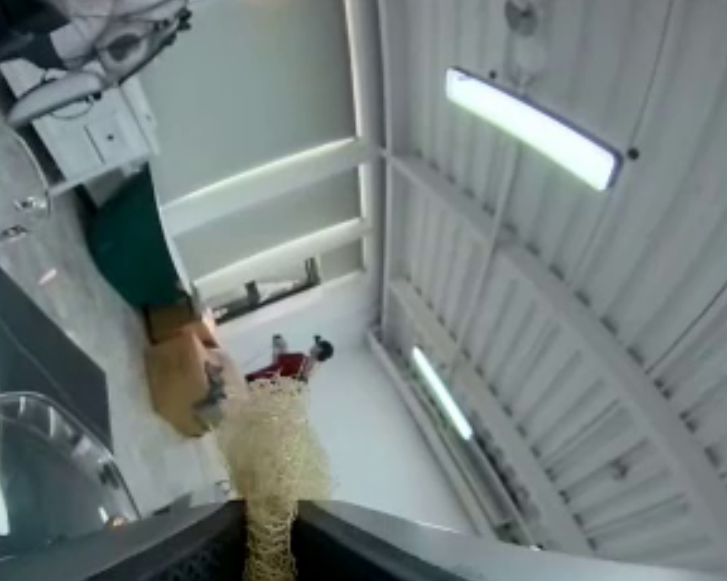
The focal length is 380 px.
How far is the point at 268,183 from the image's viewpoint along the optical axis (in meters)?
3.372

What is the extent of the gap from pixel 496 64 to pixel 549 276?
1.432 m

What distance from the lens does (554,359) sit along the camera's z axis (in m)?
2.819

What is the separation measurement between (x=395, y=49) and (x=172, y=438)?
3.709 meters

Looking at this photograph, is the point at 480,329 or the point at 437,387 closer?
the point at 480,329

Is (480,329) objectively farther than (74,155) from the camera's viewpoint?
Yes

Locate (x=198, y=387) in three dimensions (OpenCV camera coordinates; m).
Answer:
(-1.201, 0.726, 2.582)

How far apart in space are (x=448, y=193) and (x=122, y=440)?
308.6cm

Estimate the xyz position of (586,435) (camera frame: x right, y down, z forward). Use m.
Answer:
(1.665, 1.012, 2.633)

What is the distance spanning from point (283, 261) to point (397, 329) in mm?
1806

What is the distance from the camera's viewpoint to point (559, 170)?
2.261 m

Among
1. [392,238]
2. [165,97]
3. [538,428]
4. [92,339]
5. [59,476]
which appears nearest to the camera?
[59,476]

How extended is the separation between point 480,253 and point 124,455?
9.796ft

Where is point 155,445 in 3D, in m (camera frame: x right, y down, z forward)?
(-1.405, 1.093, 2.253)

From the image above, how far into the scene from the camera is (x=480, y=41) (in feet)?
7.802

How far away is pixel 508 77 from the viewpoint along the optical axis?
7.608 feet

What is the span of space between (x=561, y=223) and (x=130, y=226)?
285.2 centimetres

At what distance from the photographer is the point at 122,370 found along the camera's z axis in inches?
83.37

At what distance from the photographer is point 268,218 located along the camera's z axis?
3.676 m

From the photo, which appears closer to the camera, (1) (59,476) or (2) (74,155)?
(1) (59,476)

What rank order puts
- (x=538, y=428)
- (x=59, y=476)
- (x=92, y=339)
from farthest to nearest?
1. (x=538, y=428)
2. (x=92, y=339)
3. (x=59, y=476)

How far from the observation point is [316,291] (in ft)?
14.764

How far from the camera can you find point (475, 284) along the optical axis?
345.2 cm
